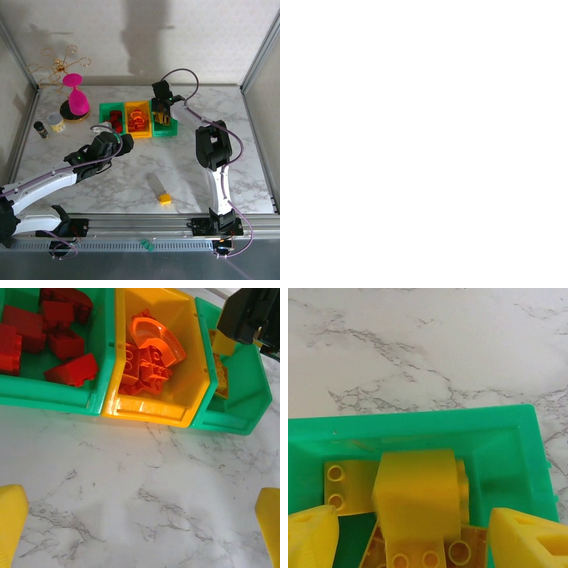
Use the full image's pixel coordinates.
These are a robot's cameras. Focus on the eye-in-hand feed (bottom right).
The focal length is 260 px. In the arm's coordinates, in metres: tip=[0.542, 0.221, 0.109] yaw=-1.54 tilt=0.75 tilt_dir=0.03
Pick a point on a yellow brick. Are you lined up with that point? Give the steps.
Yellow brick: pixel (419, 490)
Where the gripper would land if lowered straight down: (413, 517)
Gap right in the picture: about 0.003 m
Gap up in the picture: about 0.012 m
Picture right, in the arm's axes = (cos(yaw), sin(yaw)) = (cos(-1.54), sin(-1.54)) = (0.031, -1.000)
Picture up, in the arm's axes = (-sin(yaw), cos(yaw)) = (1.000, 0.031)
Move = gap right * picture right + gap up * picture up = 0.003 * (0.031, -1.000) + 0.012 * (1.000, 0.031) = (0.012, -0.003) m
Target = tip + move = (0.542, 0.221) + (0.012, -0.003) = (0.554, 0.218) m
Distance to move = sqrt(0.012^2 + (-0.003)^2) = 0.012 m
Lined up (within 0.02 m)? 0.012 < 0.02, so yes
